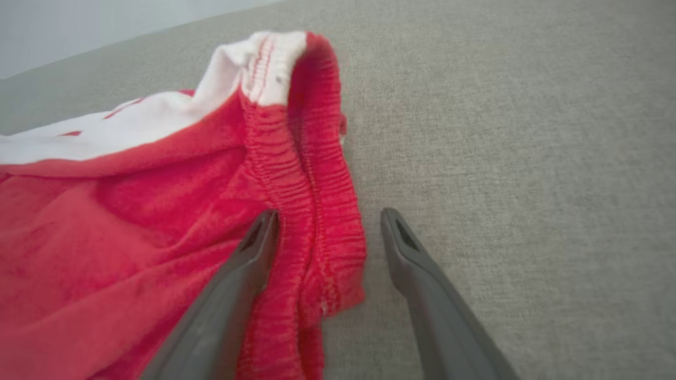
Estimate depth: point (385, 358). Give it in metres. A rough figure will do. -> 0.09
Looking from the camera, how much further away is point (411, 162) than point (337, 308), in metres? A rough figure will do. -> 0.02
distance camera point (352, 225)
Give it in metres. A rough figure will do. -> 0.11
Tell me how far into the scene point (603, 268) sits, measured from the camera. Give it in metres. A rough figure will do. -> 0.08
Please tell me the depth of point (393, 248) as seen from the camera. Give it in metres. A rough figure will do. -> 0.09
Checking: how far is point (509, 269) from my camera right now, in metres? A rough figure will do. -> 0.09
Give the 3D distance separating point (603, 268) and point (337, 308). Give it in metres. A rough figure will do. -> 0.09
